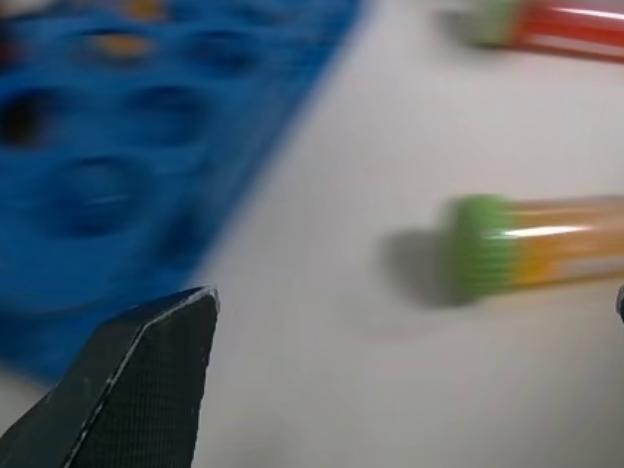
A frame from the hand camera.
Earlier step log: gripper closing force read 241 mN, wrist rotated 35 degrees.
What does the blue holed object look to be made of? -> Plastic, by the look of it
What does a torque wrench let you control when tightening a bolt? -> How much torque is applied
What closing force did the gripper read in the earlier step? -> 241 mN
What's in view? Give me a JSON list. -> ["blue rack with round holes", "tube with green cap and orange contents", "tube with green cap and red contents", "black gripper finger", "white surface"]
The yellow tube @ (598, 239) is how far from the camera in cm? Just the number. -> 18.9
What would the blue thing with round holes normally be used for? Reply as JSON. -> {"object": "blue rack", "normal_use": "holding tubes upright in its holes"}
